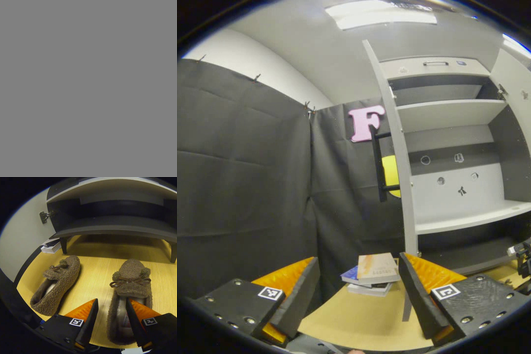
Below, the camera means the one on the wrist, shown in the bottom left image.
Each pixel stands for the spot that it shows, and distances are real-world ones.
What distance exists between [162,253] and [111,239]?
245 mm

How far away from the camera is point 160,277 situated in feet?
0.505

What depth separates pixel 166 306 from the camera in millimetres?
93

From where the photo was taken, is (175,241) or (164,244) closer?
(175,241)

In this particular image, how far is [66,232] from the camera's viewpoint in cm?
23.8

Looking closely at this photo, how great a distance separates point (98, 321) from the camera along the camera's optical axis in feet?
0.451

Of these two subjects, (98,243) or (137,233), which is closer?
(137,233)

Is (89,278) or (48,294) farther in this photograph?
(89,278)

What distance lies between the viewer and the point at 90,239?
40.3 cm

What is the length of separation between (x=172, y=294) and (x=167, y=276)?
7.0 centimetres

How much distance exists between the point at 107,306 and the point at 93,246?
277 millimetres

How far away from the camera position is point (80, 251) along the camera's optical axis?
0.344 m

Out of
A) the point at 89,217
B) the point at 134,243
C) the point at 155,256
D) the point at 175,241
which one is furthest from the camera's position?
the point at 89,217

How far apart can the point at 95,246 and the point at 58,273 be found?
22.2 centimetres

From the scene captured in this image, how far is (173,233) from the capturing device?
0.347ft

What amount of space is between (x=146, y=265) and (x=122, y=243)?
0.160m

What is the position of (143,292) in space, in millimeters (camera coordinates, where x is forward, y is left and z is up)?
(88, -78, -47)

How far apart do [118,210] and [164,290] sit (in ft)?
1.525

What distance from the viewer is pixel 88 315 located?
0.281ft

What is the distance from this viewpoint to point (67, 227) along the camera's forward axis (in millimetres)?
287

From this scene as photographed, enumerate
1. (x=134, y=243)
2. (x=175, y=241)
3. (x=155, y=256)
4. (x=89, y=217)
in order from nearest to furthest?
(x=175, y=241)
(x=155, y=256)
(x=134, y=243)
(x=89, y=217)

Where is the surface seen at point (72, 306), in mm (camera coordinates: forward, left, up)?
(183, 50, -120)

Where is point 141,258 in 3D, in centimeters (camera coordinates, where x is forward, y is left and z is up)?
(22.6, -17.8, 3.0)
